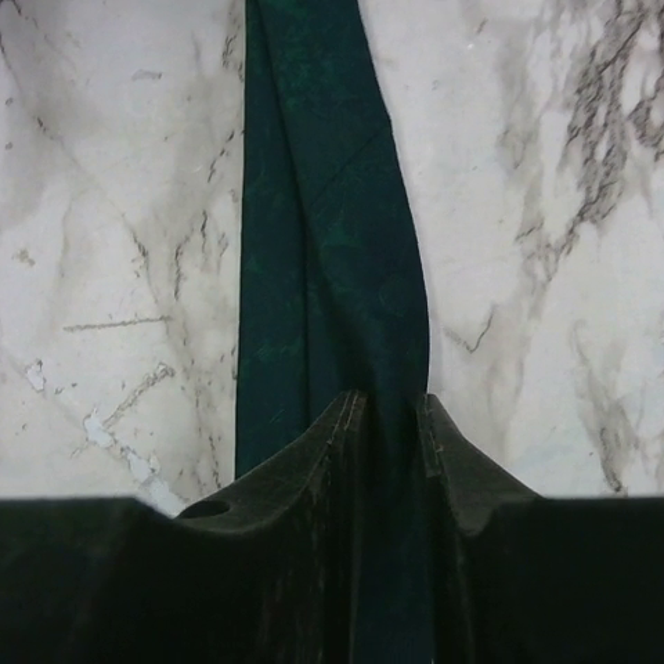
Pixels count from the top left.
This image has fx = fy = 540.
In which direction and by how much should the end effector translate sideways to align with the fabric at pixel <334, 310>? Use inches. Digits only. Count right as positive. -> -0.7
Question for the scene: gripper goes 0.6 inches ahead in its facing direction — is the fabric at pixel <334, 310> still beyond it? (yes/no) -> Yes.
